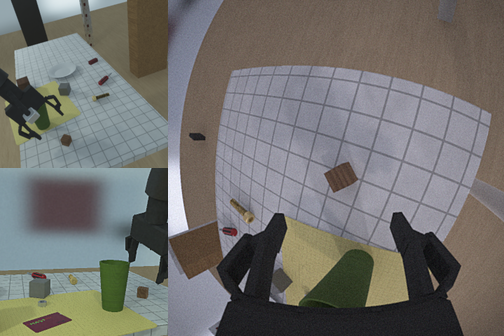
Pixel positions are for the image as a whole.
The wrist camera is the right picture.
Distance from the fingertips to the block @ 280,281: 0.263 meters.
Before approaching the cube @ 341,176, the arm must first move 0.003 meters to the right and 0.013 meters up.
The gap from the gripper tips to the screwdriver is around 0.358 meters.
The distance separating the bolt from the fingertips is 0.247 meters.
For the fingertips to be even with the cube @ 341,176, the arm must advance 0.064 meters.
